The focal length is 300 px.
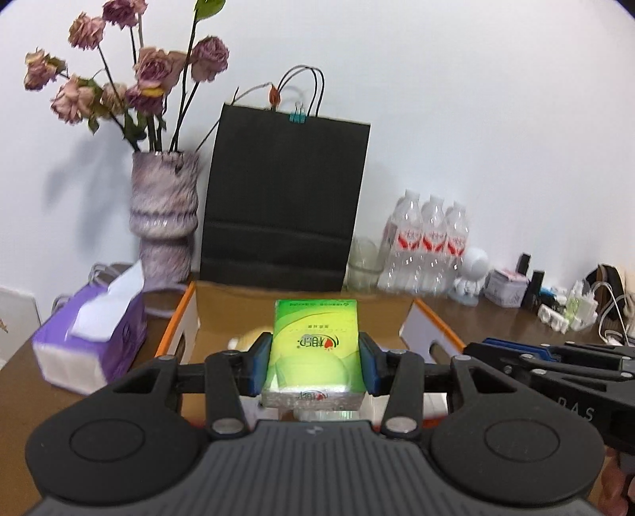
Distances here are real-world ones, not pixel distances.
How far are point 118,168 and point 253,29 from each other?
0.407 m

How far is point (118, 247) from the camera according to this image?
22.42 inches

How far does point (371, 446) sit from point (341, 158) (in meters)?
0.468

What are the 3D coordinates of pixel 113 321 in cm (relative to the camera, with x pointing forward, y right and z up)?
(23.1, -19.4, -5.2)

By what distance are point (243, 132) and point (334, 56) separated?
26.5 centimetres

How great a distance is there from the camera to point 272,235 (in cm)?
49.5

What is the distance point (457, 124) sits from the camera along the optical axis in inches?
22.56

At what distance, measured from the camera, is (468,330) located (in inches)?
20.60

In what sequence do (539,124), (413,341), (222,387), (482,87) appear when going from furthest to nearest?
1. (539,124)
2. (482,87)
3. (413,341)
4. (222,387)

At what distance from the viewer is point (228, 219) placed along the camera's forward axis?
47.4 cm

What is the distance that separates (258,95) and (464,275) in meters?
0.600

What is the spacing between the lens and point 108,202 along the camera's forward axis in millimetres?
532

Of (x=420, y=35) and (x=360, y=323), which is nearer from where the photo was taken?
(x=360, y=323)

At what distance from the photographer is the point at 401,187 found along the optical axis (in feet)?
2.007

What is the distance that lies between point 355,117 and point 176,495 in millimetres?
625

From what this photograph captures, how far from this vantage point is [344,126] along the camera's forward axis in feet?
1.478

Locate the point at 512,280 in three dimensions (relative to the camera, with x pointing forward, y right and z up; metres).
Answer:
(0.651, 0.507, -0.036)

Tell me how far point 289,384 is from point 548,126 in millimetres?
948

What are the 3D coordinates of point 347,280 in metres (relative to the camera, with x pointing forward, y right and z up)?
(0.629, 0.065, -0.028)

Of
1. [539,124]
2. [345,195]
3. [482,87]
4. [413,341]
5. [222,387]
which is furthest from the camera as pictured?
[539,124]

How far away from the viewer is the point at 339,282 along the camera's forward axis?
0.535 m

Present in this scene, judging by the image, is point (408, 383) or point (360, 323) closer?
point (408, 383)

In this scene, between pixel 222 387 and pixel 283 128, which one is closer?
pixel 222 387
